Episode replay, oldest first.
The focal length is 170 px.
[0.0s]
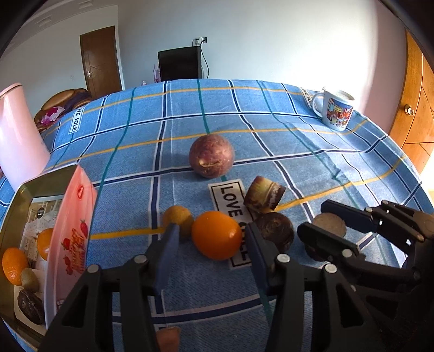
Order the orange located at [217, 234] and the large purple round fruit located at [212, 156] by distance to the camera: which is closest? orange
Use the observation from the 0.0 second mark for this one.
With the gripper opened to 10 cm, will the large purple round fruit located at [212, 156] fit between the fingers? yes
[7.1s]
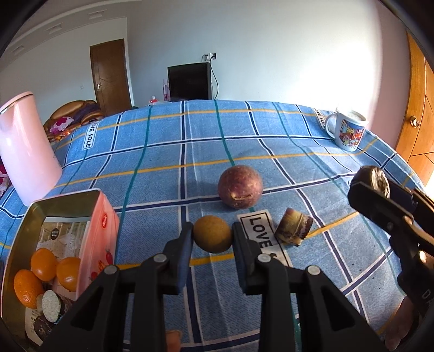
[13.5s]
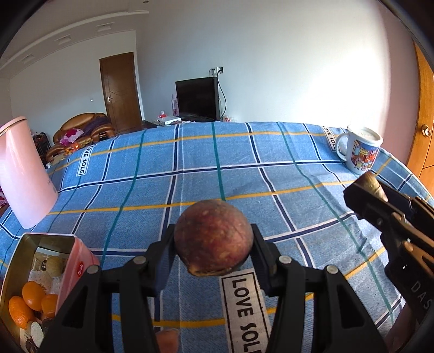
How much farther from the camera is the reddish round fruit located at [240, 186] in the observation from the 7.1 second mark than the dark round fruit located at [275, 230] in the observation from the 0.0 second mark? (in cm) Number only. 4.5
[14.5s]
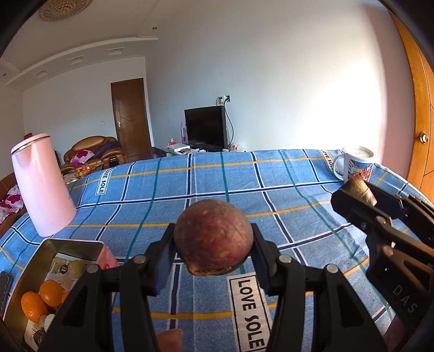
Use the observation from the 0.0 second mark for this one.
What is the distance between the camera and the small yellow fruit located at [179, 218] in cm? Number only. 12.7
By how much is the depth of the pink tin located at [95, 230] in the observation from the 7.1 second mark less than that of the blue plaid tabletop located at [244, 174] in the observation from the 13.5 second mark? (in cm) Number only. 16.8
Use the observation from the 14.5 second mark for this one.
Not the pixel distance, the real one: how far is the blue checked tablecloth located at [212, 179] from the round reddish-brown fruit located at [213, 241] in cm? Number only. 28.4
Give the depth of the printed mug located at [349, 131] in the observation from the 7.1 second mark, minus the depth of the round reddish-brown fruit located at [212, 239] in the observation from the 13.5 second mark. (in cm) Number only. 20.8
